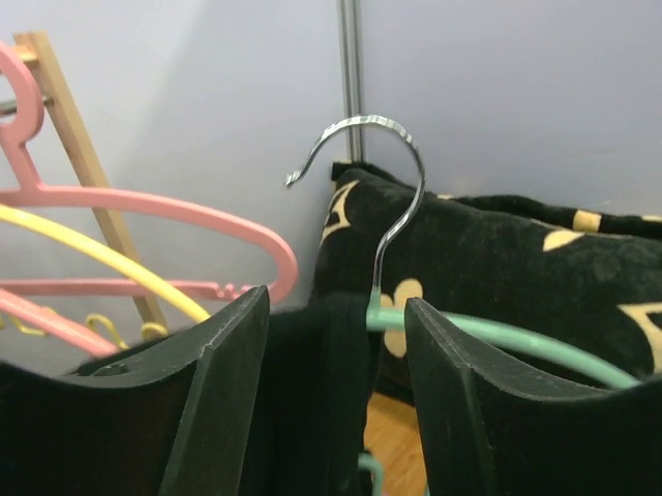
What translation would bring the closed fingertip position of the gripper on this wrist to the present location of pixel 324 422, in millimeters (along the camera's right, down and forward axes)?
(-5, 56, 27)

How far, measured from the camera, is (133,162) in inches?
21.55

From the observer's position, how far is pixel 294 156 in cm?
75.5

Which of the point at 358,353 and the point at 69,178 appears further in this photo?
the point at 69,178

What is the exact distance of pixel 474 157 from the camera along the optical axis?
70.0 cm

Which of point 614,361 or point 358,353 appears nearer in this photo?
point 358,353

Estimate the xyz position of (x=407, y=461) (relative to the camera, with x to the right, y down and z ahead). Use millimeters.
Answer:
(107, 323, 617)

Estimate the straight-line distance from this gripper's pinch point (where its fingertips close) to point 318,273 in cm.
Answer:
59.4

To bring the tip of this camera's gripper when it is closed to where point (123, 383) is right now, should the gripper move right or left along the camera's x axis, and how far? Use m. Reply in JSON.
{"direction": "left", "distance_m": 0.030}

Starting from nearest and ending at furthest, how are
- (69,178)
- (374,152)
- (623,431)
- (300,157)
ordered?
(623,431) < (69,178) < (300,157) < (374,152)

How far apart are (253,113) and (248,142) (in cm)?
4.7

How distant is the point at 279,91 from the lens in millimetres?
686

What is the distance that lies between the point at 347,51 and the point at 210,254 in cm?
45.2

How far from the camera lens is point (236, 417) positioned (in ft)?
0.35

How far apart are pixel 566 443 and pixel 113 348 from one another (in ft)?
0.79

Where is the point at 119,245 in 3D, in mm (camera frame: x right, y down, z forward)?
(-213, -6, 392)

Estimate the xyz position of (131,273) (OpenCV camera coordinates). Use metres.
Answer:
(-0.131, 0.014, 0.256)

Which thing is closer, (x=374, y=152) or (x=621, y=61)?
(x=621, y=61)

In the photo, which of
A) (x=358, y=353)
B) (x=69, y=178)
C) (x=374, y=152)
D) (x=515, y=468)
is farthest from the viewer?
(x=374, y=152)

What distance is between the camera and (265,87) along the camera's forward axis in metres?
0.66

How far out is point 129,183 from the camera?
55.1 cm

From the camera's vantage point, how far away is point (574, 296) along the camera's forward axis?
47.6 cm

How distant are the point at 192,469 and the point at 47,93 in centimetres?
35.3

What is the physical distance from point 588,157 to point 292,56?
49.3 cm

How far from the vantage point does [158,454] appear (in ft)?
0.21

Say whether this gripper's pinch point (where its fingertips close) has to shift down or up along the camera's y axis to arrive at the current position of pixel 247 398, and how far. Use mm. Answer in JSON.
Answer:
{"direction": "down", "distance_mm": 25}

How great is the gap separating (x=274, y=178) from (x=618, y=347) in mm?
570
